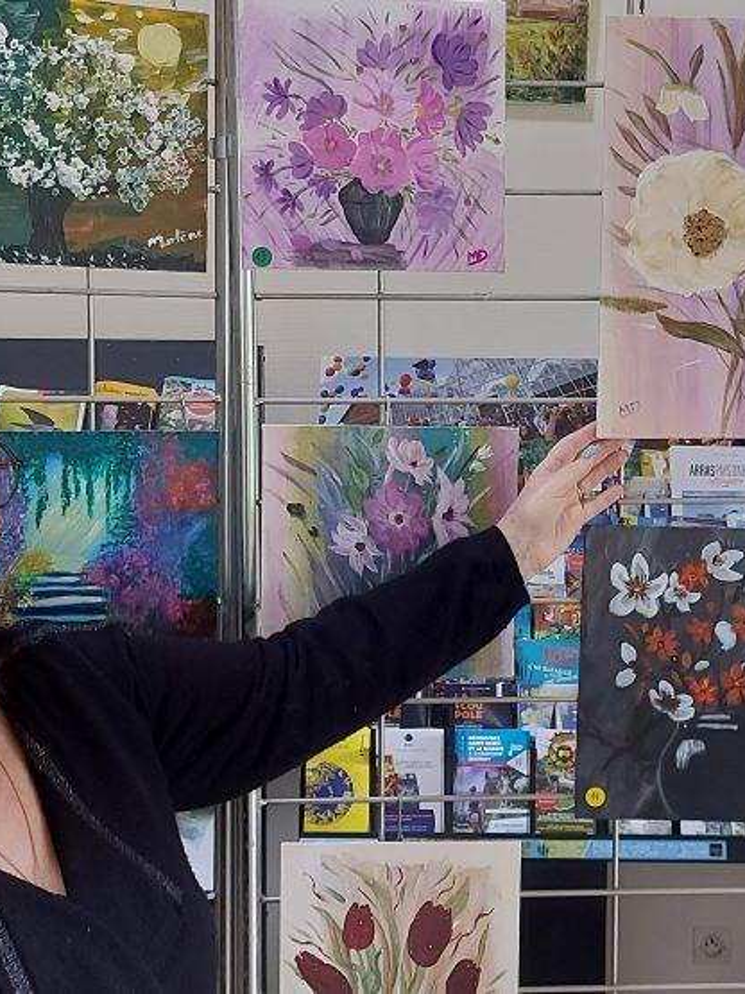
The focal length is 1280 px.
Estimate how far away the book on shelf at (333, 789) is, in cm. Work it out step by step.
Opposite edges: (361, 729), (359, 836)
Physical span ~ 16.0 cm
Span in pixels = sqrt((361 - 359)**2 + (836 - 729)**2) = 107 px
Depth = focal length * physical span / span in pixels = 1280 * 16.0 / 107 = 191.4 cm
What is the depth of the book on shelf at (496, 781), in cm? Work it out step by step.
Opposite edges: (492, 728), (492, 835)
Physical span ~ 17.3 cm
Span in pixels = 835 - 728 = 107 px
Depth = focal length * physical span / span in pixels = 1280 * 17.3 / 107 = 207.0 cm
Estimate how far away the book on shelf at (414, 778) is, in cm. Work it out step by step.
Opposite edges: (412, 728), (412, 837)
Physical span ~ 17.8 cm
Span in pixels = 837 - 728 = 109 px
Depth = focal length * physical span / span in pixels = 1280 * 17.8 / 109 = 209.0 cm
